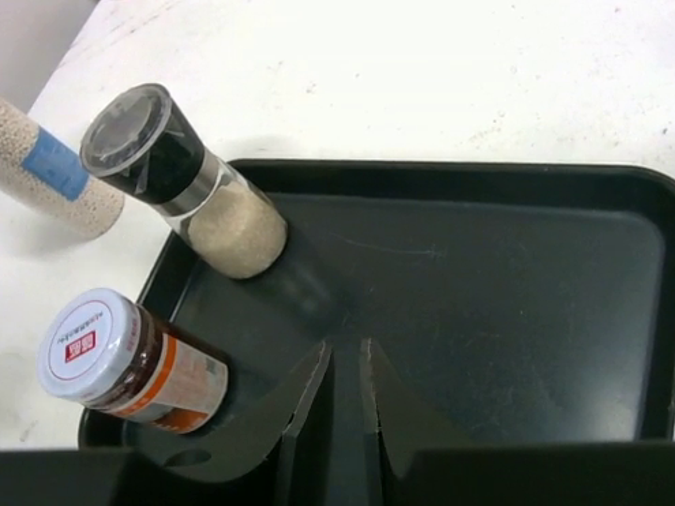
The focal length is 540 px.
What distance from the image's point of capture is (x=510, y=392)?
0.884 feet

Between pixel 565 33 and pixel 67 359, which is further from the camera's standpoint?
pixel 565 33

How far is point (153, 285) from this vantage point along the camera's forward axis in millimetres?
395

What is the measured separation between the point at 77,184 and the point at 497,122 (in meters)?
0.34

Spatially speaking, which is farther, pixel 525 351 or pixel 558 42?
pixel 558 42

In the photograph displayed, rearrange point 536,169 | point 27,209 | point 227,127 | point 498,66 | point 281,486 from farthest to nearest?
1. point 27,209
2. point 227,127
3. point 498,66
4. point 536,169
5. point 281,486

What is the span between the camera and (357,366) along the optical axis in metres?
0.32

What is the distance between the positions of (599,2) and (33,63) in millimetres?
708

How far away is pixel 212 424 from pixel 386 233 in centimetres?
16.6

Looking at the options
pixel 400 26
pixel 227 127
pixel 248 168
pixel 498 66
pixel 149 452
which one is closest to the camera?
pixel 149 452

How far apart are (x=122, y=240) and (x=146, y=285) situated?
0.10m

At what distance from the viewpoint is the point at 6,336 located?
482 millimetres

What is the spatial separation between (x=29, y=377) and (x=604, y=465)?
0.50 meters

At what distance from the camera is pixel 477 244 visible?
12.60 inches

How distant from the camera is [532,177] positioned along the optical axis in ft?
1.00

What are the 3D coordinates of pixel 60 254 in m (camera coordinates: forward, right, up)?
(0.505, -0.255, -0.002)

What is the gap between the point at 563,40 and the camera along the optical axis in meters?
0.37

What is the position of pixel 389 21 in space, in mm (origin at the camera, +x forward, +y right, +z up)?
(464, 44, 196)

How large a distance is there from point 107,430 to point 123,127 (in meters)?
0.20

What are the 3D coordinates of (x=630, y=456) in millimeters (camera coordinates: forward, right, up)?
(32, 19, -13)

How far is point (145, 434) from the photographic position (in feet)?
1.18

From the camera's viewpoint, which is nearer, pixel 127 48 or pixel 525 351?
pixel 525 351

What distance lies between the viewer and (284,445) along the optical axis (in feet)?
0.28
